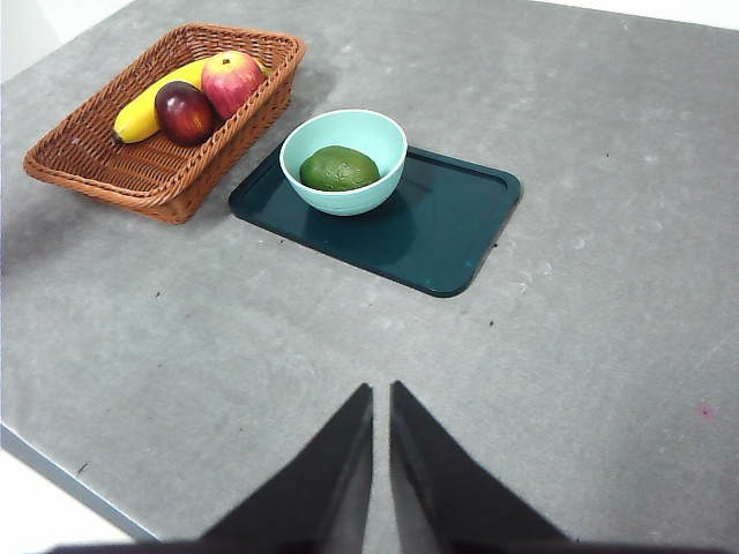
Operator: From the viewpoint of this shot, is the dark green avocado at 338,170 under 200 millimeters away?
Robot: No
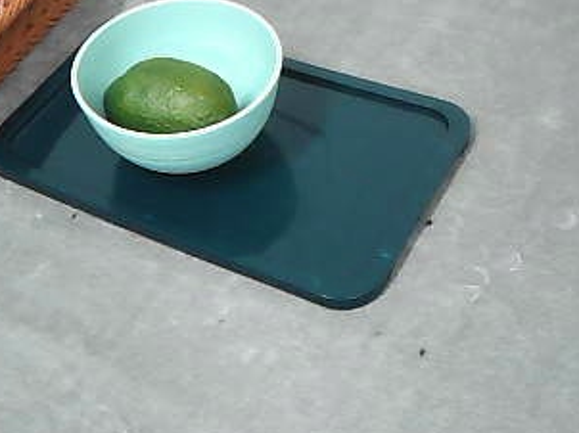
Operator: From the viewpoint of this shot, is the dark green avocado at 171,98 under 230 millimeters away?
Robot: No
